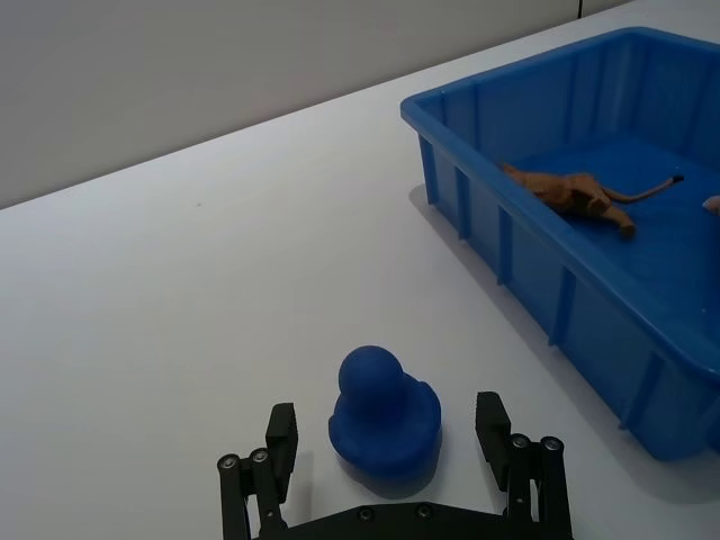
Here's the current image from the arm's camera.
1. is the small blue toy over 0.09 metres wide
No
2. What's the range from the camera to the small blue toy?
~0.156 metres
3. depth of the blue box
~0.314 metres
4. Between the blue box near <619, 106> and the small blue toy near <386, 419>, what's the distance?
~0.289 metres
